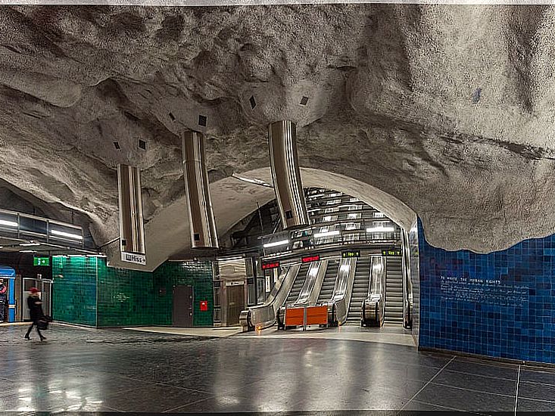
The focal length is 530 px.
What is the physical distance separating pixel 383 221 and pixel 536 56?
1456 cm

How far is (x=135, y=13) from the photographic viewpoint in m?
4.75

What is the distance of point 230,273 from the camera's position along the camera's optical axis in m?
19.1

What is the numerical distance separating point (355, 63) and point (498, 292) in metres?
4.48

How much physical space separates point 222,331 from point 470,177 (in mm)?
9974

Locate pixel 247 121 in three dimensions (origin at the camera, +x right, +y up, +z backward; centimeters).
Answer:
(-42, 121, -742)

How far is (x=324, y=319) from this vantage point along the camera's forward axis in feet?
47.5

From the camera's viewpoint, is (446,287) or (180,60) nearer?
(180,60)

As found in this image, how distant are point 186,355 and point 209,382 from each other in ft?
9.09

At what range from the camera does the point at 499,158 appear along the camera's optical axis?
7416mm

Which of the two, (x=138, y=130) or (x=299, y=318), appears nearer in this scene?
(x=138, y=130)

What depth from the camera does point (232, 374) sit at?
693 centimetres

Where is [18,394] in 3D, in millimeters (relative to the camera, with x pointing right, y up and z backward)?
(-2788, -2009, -5732)

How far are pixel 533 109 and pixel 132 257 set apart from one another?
9.34 meters

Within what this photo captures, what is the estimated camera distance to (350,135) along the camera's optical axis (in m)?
7.88

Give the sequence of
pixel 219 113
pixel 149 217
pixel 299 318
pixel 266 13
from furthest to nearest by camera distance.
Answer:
1. pixel 299 318
2. pixel 149 217
3. pixel 219 113
4. pixel 266 13

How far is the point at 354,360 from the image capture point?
799cm

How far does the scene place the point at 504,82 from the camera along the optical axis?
5.94 m

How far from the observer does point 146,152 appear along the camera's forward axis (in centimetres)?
819

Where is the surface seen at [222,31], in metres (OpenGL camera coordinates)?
(-0.56, 1.78, -5.35)

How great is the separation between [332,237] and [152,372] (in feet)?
44.0

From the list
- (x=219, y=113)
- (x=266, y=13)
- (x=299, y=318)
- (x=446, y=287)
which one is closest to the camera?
(x=266, y=13)
